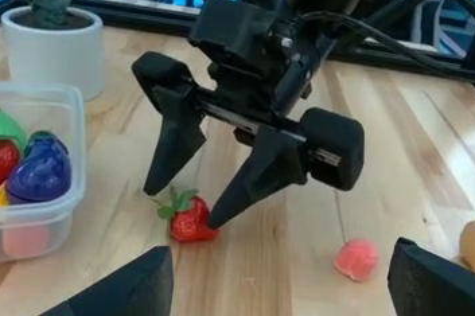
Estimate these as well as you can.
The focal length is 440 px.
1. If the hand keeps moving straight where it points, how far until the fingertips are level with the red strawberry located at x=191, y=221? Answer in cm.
17.3
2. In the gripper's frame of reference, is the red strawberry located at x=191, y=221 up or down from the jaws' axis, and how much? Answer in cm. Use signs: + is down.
6.7
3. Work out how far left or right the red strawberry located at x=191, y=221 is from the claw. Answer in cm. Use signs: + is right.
-4.2
